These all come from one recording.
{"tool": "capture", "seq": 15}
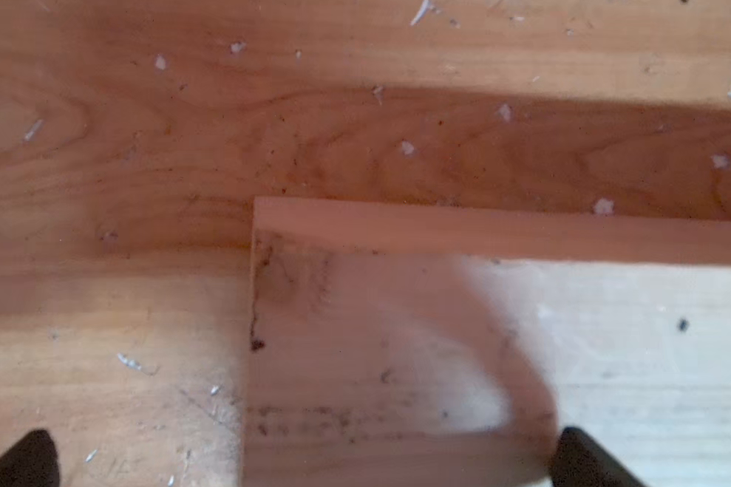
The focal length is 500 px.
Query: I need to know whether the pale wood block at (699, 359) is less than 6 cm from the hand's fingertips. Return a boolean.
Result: false
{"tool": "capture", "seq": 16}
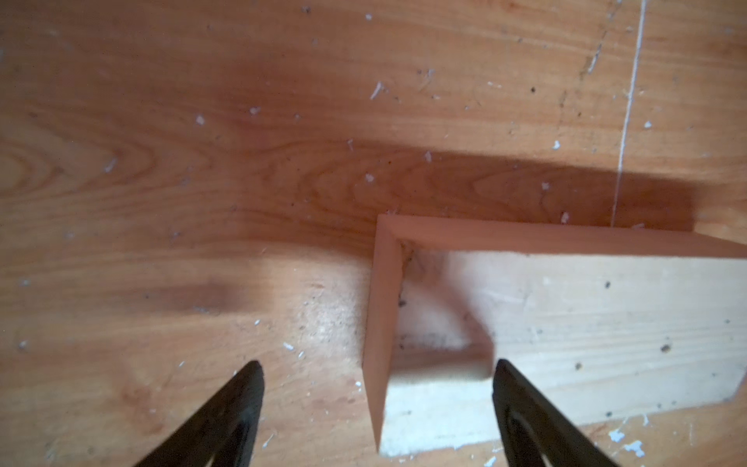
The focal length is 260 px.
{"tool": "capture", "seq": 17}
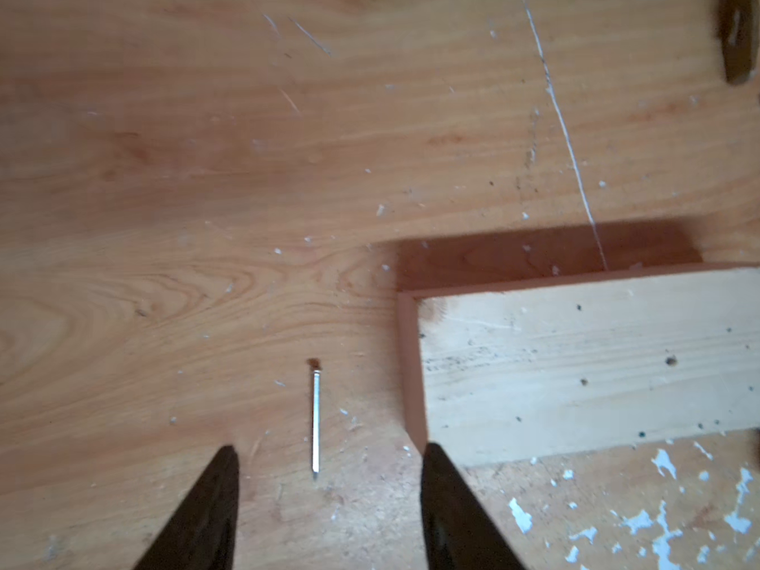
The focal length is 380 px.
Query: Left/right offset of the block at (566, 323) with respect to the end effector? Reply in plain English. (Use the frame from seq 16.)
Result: Laterally, the block at (566, 323) lies away from the gripper tips by 7.2 cm right.
